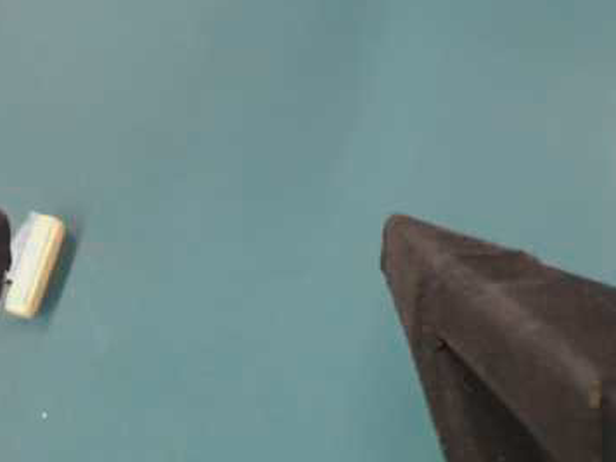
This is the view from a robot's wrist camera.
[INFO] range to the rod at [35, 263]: 266 millimetres
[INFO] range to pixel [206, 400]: 271 millimetres
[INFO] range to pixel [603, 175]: 297 millimetres
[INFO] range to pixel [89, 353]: 270 millimetres
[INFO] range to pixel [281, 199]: 285 millimetres
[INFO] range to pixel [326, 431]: 273 millimetres
